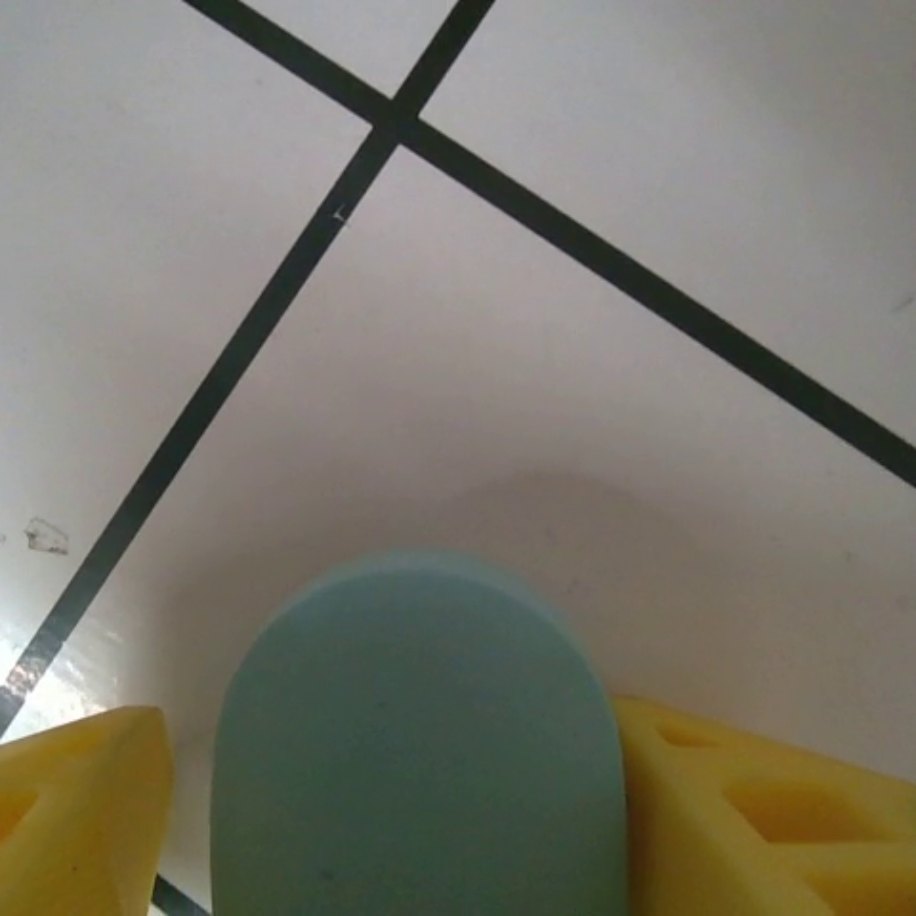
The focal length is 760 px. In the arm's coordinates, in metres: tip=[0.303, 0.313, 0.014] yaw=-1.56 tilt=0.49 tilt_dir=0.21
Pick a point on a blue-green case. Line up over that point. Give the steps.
Blue-green case: at (415, 745)
Spot straight below the gripper: (374, 744)
Offset right in the picture: about 0.005 m
Offset up in the picture: about 0.008 m
Picture right, in the arm's axes = (cos(yaw), sin(yaw)) = (cos(-1.56), sin(-1.56)) = (0.011, -1.000)
Picture up, in the arm's axes = (-sin(yaw), cos(yaw)) = (1.000, 0.011)
Move = offset right * picture right + offset up * picture up = 0.005 * (0.011, -1.000) + 0.008 * (1.000, 0.011) = (0.008, -0.005) m
Target = tip + move = (0.303, 0.313) + (0.008, -0.005) = (0.311, 0.308) m
Length of the move = sqrt(0.008^2 + (-0.005)^2) = 0.009 m
Lined up before the move (within 0.02 m)? 0.009 < 0.02, so yes
